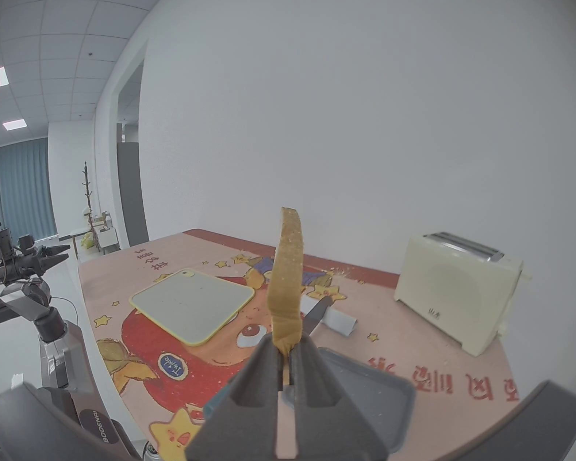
### Does the point at (x=275, y=190) or the point at (x=408, y=81) sit farther from the camera?
The point at (x=275, y=190)

### What distance separates the point at (x=121, y=324) from the camera?
Approximately 272 mm

### Which is closest to the camera between the point at (x=362, y=153) and the point at (x=324, y=243)?
The point at (x=362, y=153)

### Depth to the point at (x=336, y=202), please.
Approximately 555 mm

### If I'm looking through this camera, how far away is the point at (x=348, y=98)?
Approximately 464 mm

